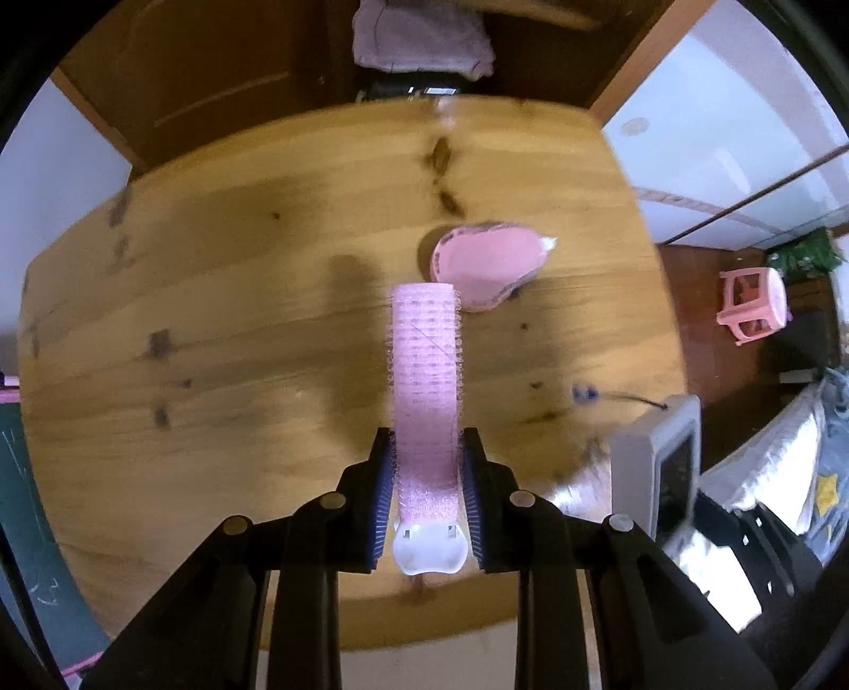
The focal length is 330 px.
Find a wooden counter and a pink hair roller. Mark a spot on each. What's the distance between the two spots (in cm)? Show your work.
Wooden counter: pixel (213, 319), depth ≈ 17.8 cm
Pink hair roller: pixel (426, 372), depth ≈ 11.5 cm
Difference in the image plane ≈ 14.1 cm
Depth difference = 17.8 − 11.5 = 6.3 cm
Distance = √(difference in the image plane² + depth difference²) = √(14.1² + 6.3²) = 15.4 cm
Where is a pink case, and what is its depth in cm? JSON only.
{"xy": [483, 266], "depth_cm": 18.1}
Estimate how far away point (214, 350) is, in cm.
17.7
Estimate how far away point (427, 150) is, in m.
0.20
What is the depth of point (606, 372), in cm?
20.2
